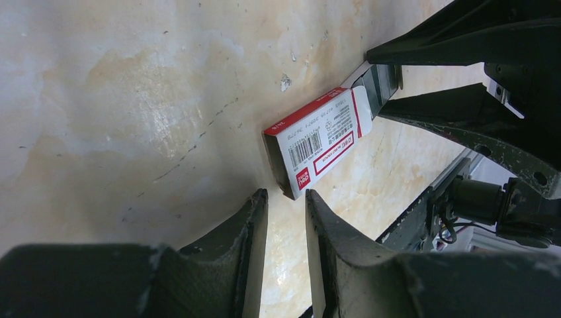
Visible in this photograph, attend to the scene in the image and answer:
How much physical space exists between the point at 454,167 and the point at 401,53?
365 mm

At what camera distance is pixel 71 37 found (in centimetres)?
8.2

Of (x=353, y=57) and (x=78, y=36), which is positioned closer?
(x=78, y=36)

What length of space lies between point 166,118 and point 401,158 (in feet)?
0.81

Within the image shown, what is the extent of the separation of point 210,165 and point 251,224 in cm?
4.1

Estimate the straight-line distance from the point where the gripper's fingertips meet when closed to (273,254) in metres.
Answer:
0.04

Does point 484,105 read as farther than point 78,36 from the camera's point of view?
Yes

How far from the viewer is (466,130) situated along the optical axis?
6.92 inches

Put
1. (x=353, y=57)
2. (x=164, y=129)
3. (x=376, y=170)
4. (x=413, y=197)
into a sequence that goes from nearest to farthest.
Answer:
(x=164, y=129) → (x=353, y=57) → (x=376, y=170) → (x=413, y=197)

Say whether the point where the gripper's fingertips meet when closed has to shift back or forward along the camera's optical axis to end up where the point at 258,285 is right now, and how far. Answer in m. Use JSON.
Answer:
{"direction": "back", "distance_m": 0.042}

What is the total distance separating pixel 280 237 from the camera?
17.2 centimetres

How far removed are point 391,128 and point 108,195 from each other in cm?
22.9

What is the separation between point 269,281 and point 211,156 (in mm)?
91

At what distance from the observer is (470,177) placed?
20.03 inches

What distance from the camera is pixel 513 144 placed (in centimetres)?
15.7

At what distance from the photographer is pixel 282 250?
0.576ft

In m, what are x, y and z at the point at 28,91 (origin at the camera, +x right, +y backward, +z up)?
(-0.071, -0.078, 0.019)

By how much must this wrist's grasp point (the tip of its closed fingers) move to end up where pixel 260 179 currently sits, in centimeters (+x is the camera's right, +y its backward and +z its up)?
(-1.3, 0.0, 0.9)

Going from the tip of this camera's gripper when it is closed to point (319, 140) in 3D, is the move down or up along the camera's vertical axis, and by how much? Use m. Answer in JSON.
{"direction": "up", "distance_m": 0.030}

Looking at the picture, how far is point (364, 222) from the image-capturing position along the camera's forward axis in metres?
0.26

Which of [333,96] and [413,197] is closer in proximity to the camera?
[333,96]

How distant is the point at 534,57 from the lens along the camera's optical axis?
0.13 meters

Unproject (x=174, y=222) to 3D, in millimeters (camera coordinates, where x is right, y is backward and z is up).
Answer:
(-46, -118, -26)

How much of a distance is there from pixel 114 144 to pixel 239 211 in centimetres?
5.0

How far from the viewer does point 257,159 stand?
146mm

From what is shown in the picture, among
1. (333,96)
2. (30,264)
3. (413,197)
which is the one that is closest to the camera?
(30,264)

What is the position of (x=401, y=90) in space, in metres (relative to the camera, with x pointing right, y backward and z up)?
(0.107, -0.261, 0.063)
